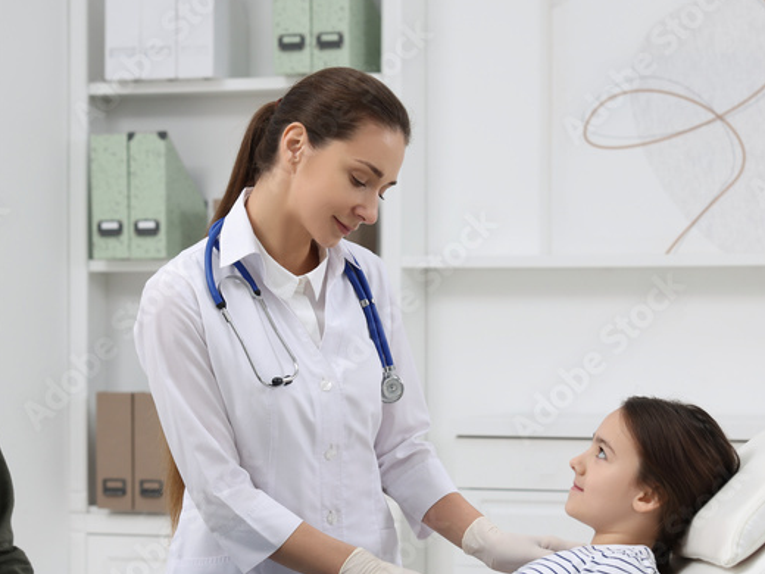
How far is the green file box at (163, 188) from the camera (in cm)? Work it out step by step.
Opposite edges: (165, 133), (165, 259)
Real size ≈ 32.7 cm
Size in pixels = 259 - 133 = 126 px
Focal length ≈ 1290 px
Distance from the camera = focal length × real size / size in pixels = 1290 × 32.7 / 126 = 334.8 cm
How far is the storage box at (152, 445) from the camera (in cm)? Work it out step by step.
Opposite edges: (148, 392), (148, 514)
Real size ≈ 31.6 cm
Size in pixels = 514 - 392 = 122 px
Distance from the camera = focal length × real size / size in pixels = 1290 × 31.6 / 122 = 334.1 cm
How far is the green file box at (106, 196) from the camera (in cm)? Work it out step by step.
Opposite edges: (108, 133), (109, 259)
Real size ≈ 32.7 cm
Size in pixels = √((109 - 108)² + (259 - 133)²) = 126 px
Distance from the camera = focal length × real size / size in pixels = 1290 × 32.7 / 126 = 334.8 cm
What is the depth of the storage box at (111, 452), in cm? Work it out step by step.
Opposite edges: (112, 392), (113, 512)
Real size ≈ 31.3 cm
Size in pixels = √((113 - 112)² + (512 - 392)²) = 120 px
Distance from the camera = focal length × real size / size in pixels = 1290 × 31.3 / 120 = 336.5 cm
